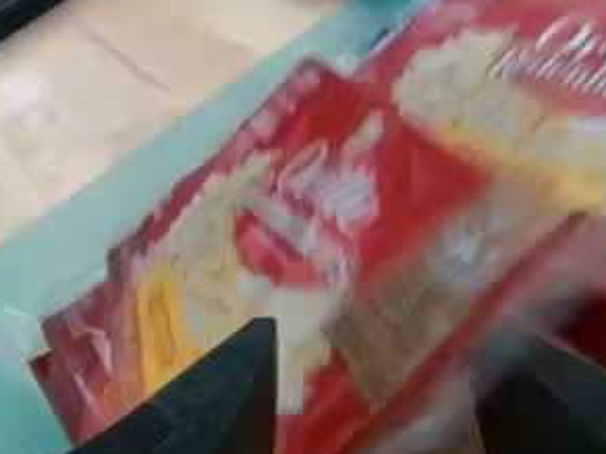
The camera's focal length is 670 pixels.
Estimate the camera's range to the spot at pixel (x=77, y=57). Roughly 45.0 centimeters
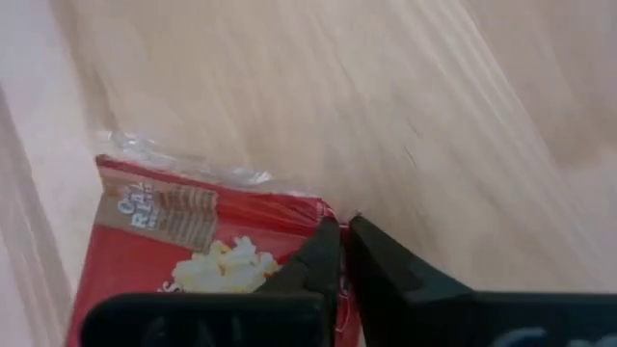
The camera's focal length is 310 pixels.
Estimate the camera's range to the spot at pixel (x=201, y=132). Roughly 10.9 centimeters
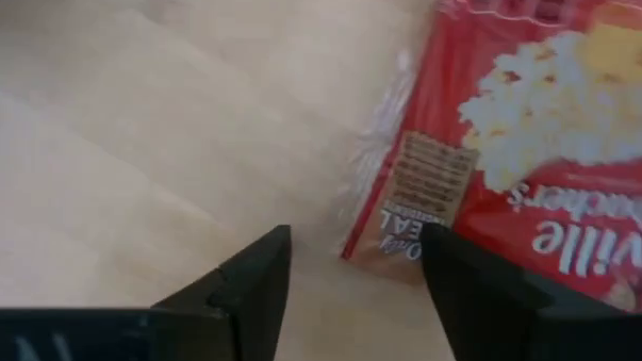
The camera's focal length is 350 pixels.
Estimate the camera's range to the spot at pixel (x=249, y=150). Roughly 11.6 centimeters
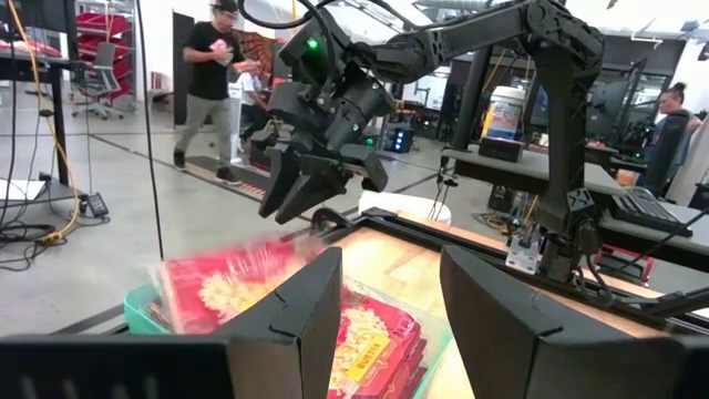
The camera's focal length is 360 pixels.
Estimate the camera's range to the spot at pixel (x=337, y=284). Roughly 9.3 centimeters
